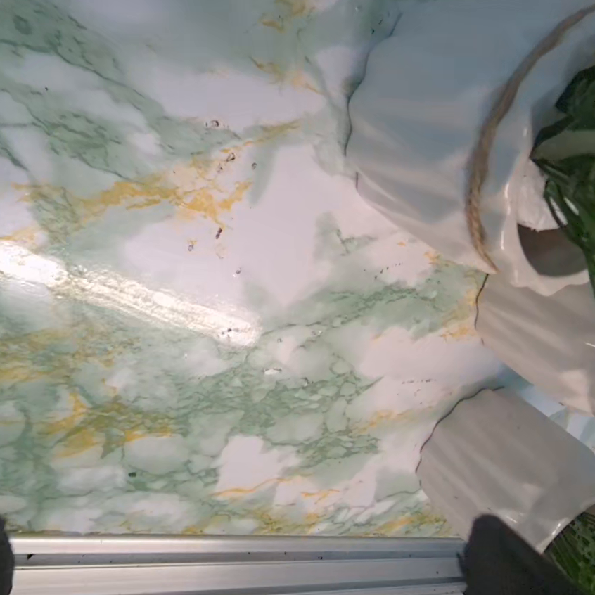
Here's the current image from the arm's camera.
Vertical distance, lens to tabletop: 17.2 centimetres
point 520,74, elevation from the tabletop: 6.9 centimetres
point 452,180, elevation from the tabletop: 6.0 centimetres
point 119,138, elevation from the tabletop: 0.0 centimetres
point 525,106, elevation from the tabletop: 7.5 centimetres
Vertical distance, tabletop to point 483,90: 6.1 centimetres
